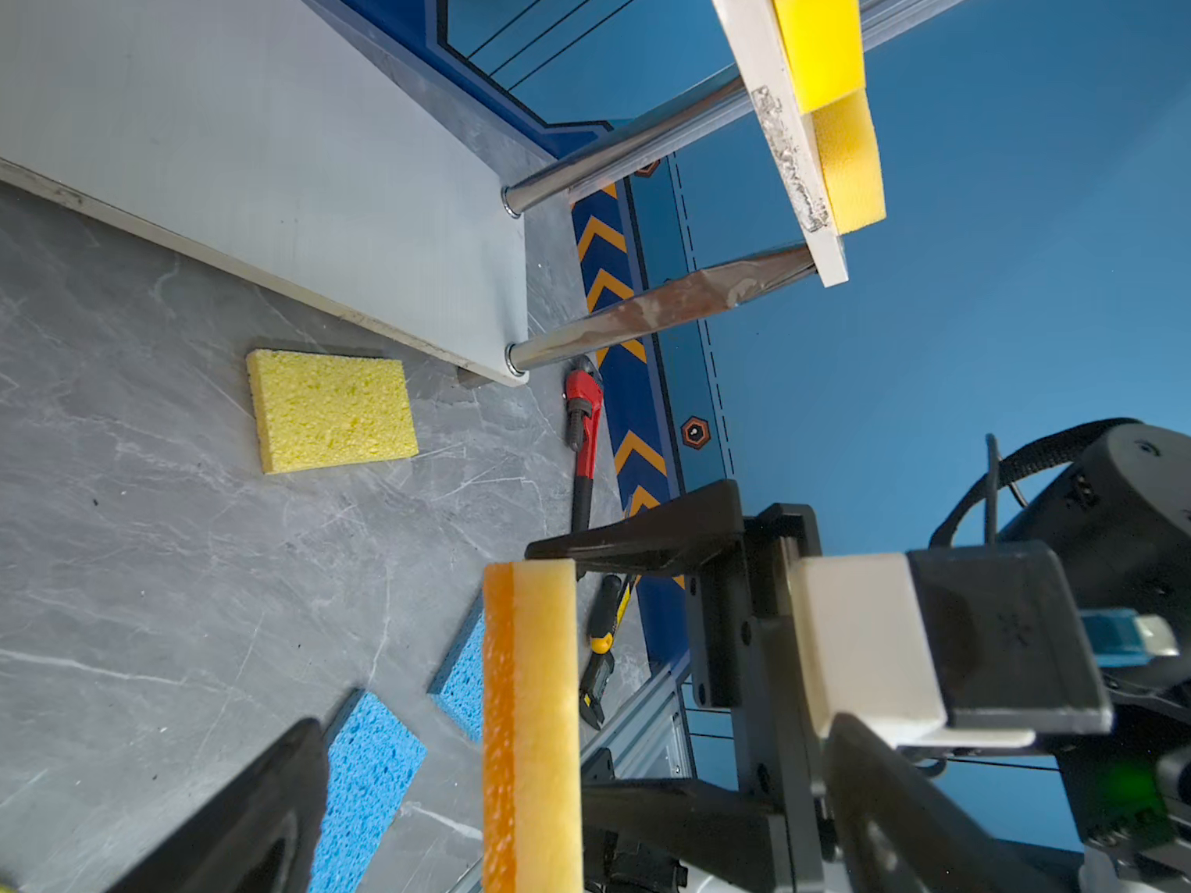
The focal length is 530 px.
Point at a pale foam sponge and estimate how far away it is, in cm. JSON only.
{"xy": [531, 743], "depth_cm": 11.7}
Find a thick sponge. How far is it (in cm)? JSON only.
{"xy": [843, 122], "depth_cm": 28.5}
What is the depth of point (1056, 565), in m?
0.102
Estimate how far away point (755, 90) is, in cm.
21.1
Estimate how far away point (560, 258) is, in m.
0.722
